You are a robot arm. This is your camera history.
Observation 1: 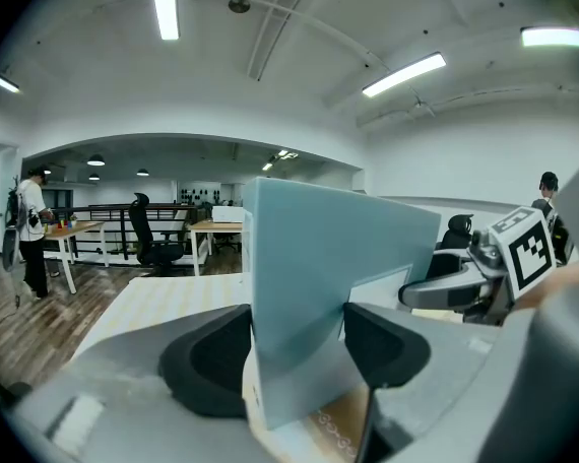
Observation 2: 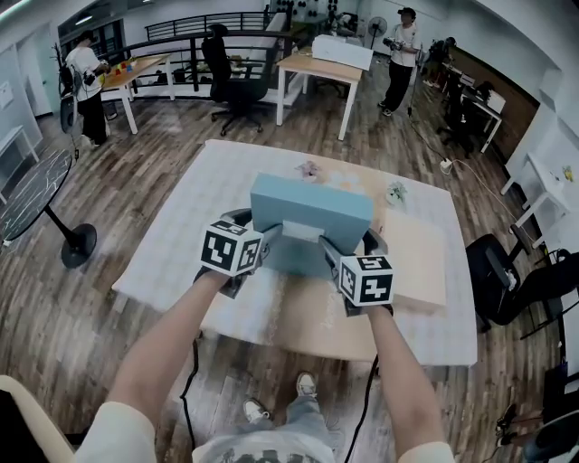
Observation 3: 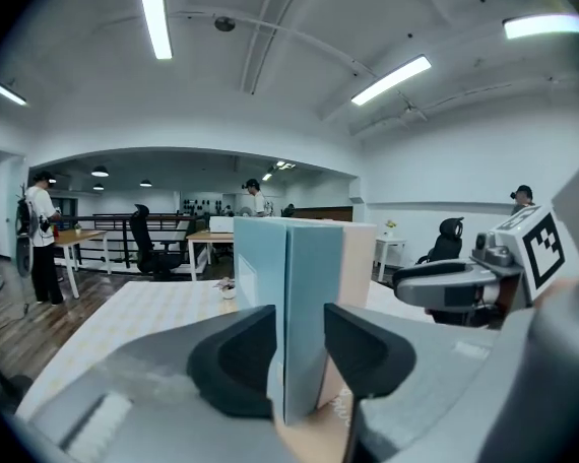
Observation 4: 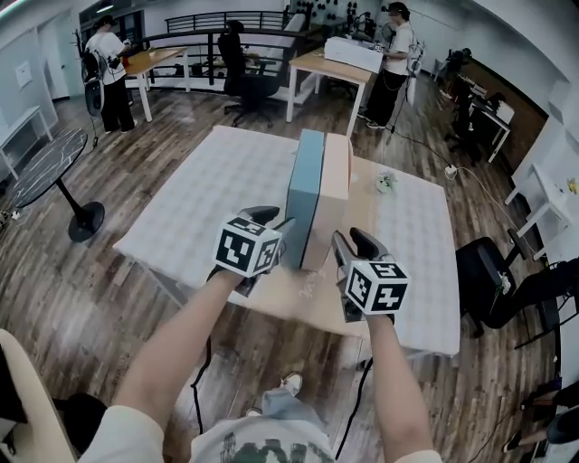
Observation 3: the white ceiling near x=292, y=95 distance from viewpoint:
7.6 feet
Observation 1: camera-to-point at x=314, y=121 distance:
8.4 feet
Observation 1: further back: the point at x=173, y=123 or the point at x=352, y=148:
The point at x=352, y=148
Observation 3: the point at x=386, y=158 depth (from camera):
8.9 feet
